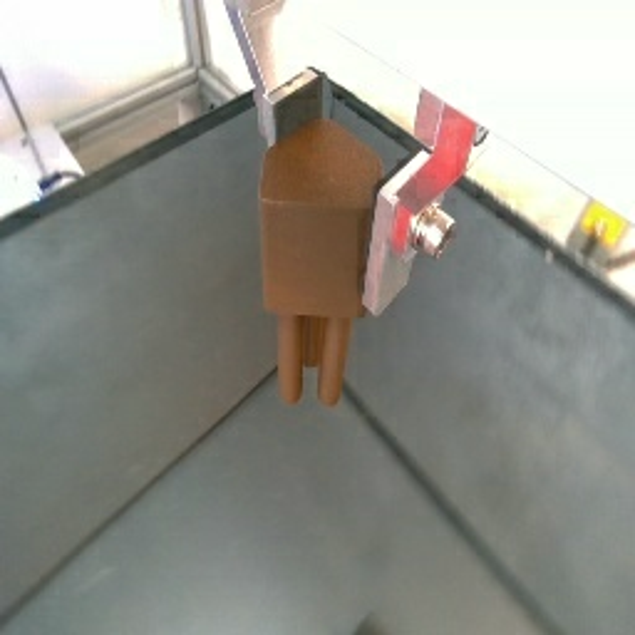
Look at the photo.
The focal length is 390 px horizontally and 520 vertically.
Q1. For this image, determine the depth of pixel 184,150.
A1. Approximately 0.391 m.

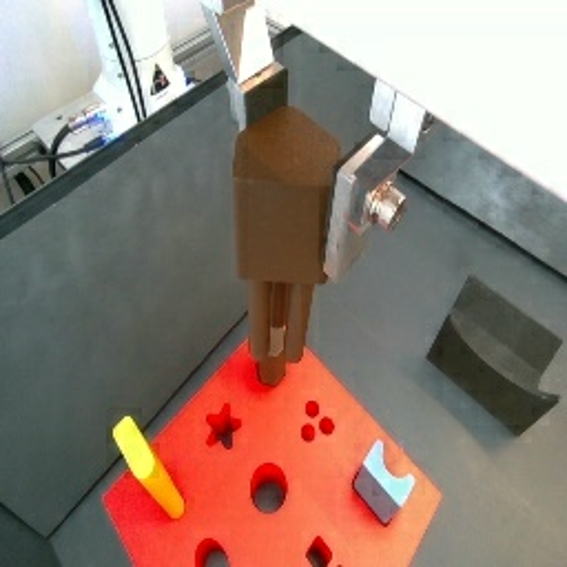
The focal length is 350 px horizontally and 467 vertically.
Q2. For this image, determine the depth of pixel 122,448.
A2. Approximately 0.249 m.

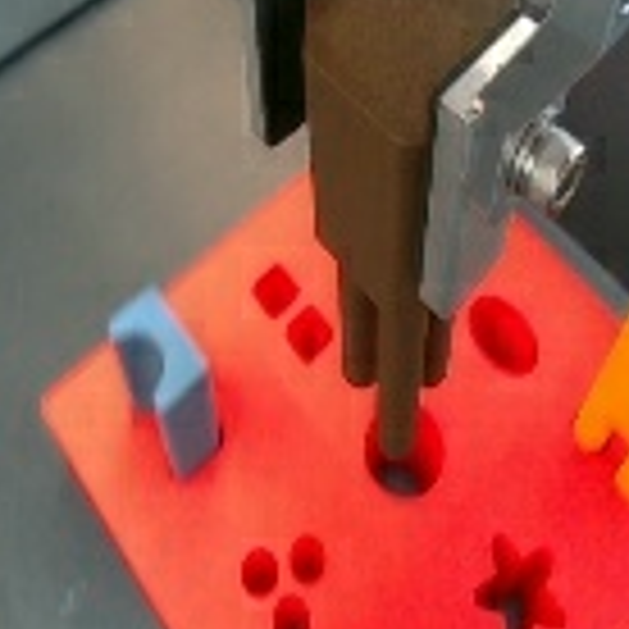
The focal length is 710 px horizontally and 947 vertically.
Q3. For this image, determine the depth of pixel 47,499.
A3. Approximately 0.360 m.

